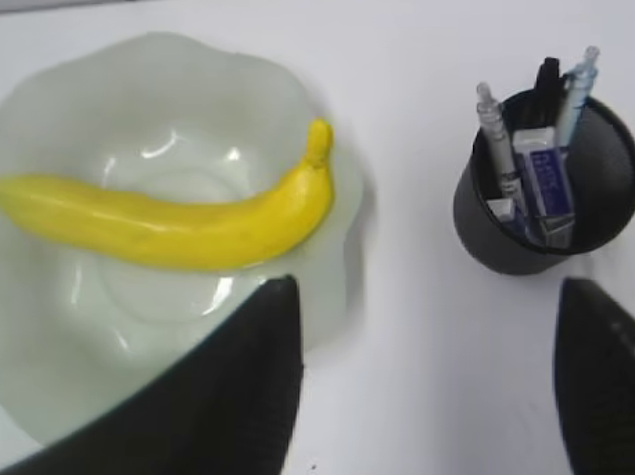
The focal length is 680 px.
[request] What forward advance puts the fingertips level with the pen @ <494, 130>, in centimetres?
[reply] 21.1 cm
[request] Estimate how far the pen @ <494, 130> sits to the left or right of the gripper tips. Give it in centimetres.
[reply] 3.5 cm right
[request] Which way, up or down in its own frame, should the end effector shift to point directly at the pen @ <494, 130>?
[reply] down
